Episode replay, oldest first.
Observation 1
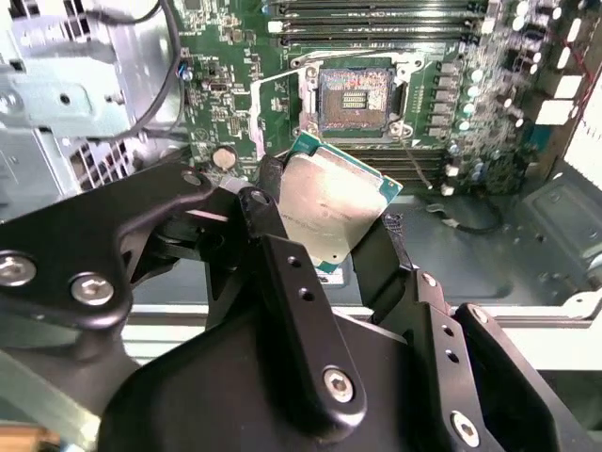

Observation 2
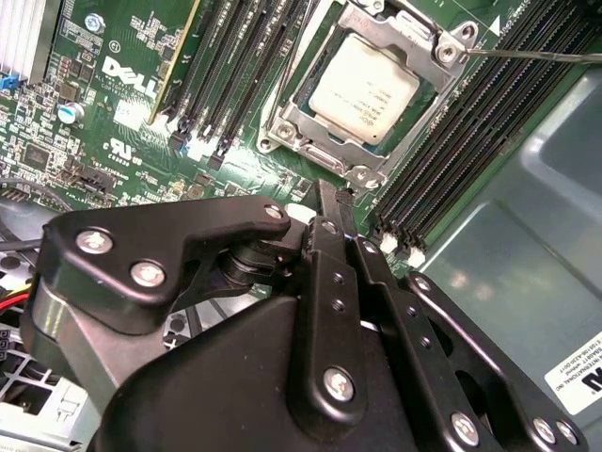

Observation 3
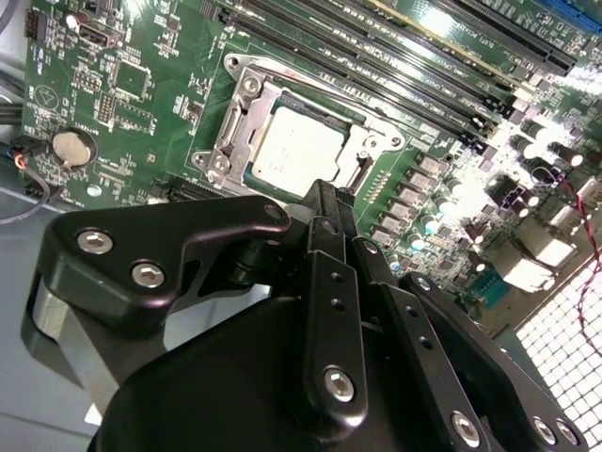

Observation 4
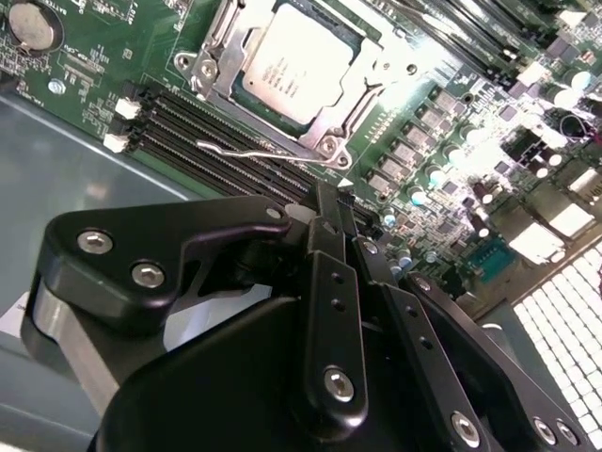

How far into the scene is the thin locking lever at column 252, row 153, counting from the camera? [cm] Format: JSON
{"answer_cm": 20.2}

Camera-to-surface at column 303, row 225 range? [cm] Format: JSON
{"answer_cm": 12.4}

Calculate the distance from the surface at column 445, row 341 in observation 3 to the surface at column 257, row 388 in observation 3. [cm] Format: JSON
{"answer_cm": 6.2}

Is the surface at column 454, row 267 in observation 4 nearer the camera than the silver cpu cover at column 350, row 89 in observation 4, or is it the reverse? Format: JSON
{"answer": "silver cpu cover at column 350, row 89 in observation 4"}

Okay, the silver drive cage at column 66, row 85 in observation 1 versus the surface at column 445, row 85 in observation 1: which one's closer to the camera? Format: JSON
{"answer": "silver drive cage at column 66, row 85 in observation 1"}

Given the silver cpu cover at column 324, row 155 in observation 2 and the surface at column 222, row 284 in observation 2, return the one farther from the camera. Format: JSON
{"answer": "silver cpu cover at column 324, row 155 in observation 2"}

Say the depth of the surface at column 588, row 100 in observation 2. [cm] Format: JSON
{"answer_cm": 18.1}

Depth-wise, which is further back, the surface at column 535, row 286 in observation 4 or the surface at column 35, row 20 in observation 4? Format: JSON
{"answer": "surface at column 535, row 286 in observation 4"}

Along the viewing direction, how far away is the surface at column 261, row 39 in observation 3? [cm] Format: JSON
{"answer_cm": 17.7}

